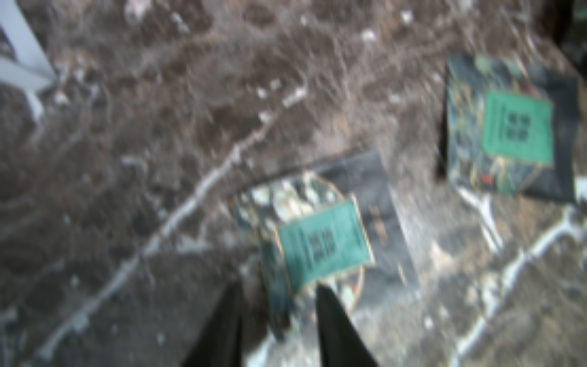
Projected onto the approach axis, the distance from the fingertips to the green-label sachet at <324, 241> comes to 0.025 metres.
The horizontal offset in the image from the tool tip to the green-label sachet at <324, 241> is 0.020 metres right.
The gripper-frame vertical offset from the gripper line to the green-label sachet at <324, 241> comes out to 0.008 metres up.
